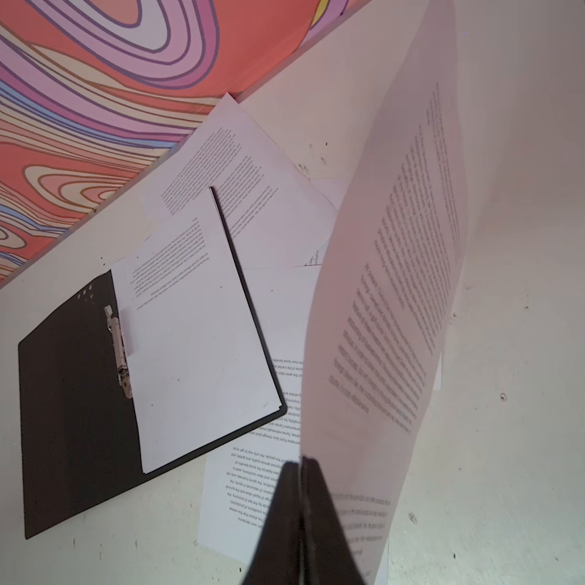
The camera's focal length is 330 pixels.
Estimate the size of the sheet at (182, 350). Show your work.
Actual span ≈ 29.7 cm
Endpoints: (146, 240), (213, 440)
Span in pixels = √((213 − 146)² + (440 − 240)²) = 211 px
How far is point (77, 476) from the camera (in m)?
0.469
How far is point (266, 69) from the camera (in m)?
0.484
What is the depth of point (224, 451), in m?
0.378
